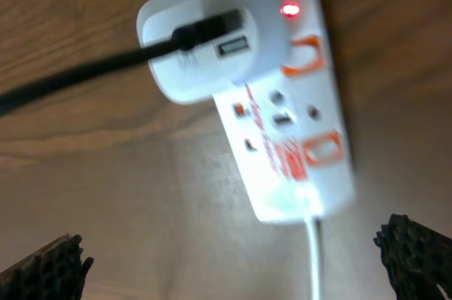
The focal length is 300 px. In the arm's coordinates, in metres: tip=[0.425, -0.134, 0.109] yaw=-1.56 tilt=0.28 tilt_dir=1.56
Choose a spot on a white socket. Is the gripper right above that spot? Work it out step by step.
White socket: at (292, 114)
Going straight down, the gripper lands at: (263, 137)
Gap right in the picture ≈ 0.014 m
Gap up in the picture ≈ 0.016 m
Picture right, in the arm's axes = (cos(yaw), sin(yaw)) = (cos(-1.56), sin(-1.56)) = (0.011, -1.000)
Picture up, in the arm's axes = (-sin(yaw), cos(yaw)) = (1.000, 0.011)
Move = gap right × picture right + gap up × picture up = 0.014 × (0.011, -1.000) + 0.016 × (1.000, 0.011) = (0.016, -0.014) m
Target = tip + move = (0.425, -0.134) + (0.016, -0.014) = (0.441, -0.148) m
Distance to move = √(0.016² + (-0.014)²) = 0.021 m
Lined up (within 0.02 m)? 0.021 ≥ 0.02, so no
